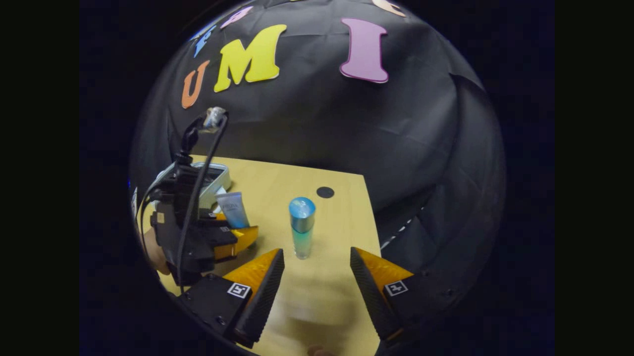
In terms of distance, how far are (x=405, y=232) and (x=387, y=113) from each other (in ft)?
2.577

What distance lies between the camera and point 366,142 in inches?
22.73

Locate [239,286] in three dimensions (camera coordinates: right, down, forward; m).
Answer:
(-0.043, 0.062, 0.071)

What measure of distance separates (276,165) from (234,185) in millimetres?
199

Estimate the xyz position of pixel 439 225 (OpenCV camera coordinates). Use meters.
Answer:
(0.631, 0.187, 0.622)

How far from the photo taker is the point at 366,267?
0.106 metres

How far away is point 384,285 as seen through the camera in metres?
0.080

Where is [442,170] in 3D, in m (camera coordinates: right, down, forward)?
(0.623, -0.122, 0.599)

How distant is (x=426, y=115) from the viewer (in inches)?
18.10

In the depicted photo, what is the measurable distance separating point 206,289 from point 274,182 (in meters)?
0.499

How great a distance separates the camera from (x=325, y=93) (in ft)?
1.548

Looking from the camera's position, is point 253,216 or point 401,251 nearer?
point 253,216

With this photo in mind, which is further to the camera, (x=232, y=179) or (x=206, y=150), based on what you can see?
(x=206, y=150)

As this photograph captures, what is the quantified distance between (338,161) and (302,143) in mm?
166

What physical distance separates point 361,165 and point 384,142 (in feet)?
0.483

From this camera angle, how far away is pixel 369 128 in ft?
1.768

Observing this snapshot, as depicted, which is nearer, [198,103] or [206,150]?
[198,103]

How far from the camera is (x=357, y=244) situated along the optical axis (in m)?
0.352

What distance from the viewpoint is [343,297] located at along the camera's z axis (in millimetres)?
237

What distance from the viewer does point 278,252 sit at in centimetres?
14.2

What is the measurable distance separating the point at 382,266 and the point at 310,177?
50.2cm

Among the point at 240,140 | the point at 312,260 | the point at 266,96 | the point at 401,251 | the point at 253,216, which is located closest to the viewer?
the point at 312,260

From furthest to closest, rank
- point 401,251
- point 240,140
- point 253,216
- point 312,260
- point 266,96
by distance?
1. point 401,251
2. point 240,140
3. point 266,96
4. point 253,216
5. point 312,260
